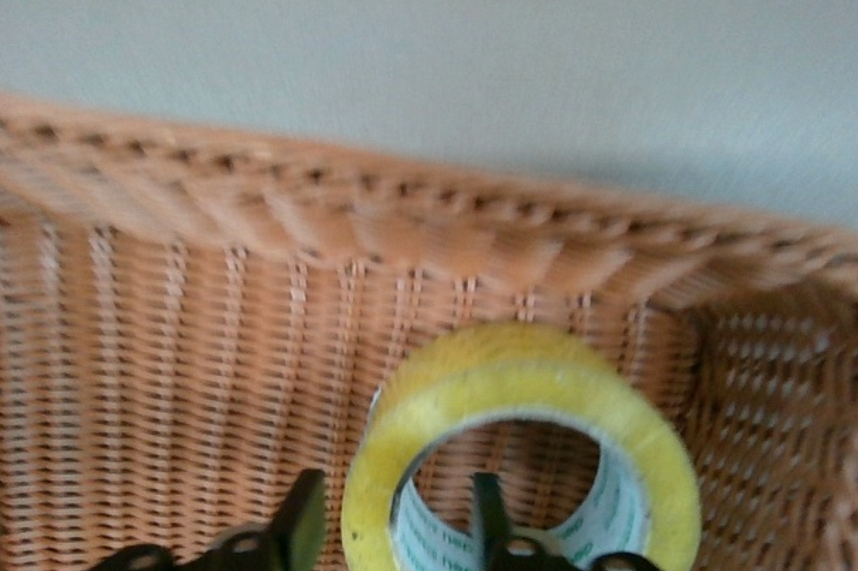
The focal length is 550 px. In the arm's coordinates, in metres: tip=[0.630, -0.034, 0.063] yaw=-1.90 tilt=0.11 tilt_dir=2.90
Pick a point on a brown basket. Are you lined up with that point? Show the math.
Brown basket: at (202, 297)
Spot straight below the gripper: (398, 508)
Error right in the picture ≈ -0.074 m
Error up in the picture ≈ 0.060 m
Picture right, in the arm's axes = (cos(yaw), sin(yaw)) = (cos(-1.90), sin(-1.90)) = (-0.323, -0.946)
Picture up, in the arm's axes = (-sin(yaw), cos(yaw)) = (0.946, -0.323)
Move = error right × picture right + error up × picture up = -0.074 × (-0.323, -0.946) + 0.060 × (0.946, -0.323) = (0.081, 0.051) m
New position = tip + move = (0.630, -0.034) + (0.081, 0.051) = (0.711, 0.017) m
Distance to move = √(0.081² + 0.051²) = 0.096 m
Lined up (within 0.02 m)? 0.096 ≥ 0.02, so no
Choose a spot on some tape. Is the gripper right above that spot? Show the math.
Tape: at (416, 570)
Spot straight below the gripper: (398, 508)
Error right in the picture ≈ 0.005 m
Error up in the picture ≈ -0.028 m
Picture right, in the arm's axes = (cos(yaw), sin(yaw)) = (cos(-1.90), sin(-1.90)) = (-0.323, -0.946)
Picture up, in the arm's axes = (-sin(yaw), cos(yaw)) = (0.946, -0.323)
Move = error right × picture right + error up × picture up = 0.005 × (-0.323, -0.946) + (-0.028) × (0.946, -0.323) = (-0.028, 0.004) m
New position = tip + move = (0.630, -0.034) + (-0.028, 0.004) = (0.602, -0.030) m
Distance to move = √((-0.028)² + 0.004²) = 0.028 m
Lined up (within 0.02 m)? 0.028 ≥ 0.02, so no
